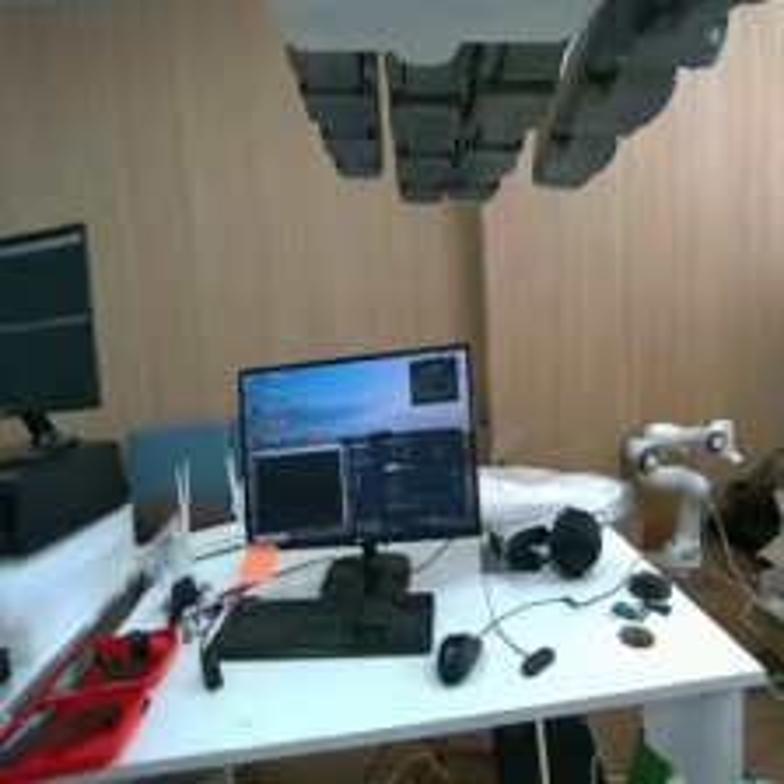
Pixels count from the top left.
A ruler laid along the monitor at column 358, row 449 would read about twenty-one inches.
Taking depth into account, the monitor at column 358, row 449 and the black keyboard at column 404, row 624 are twelve inches apart.
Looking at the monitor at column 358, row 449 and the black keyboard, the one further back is the monitor.
